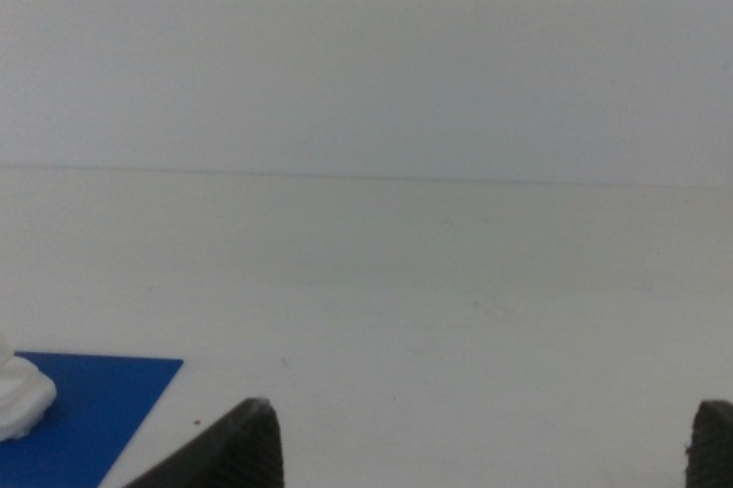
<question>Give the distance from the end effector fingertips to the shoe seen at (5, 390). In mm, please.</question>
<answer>308</answer>
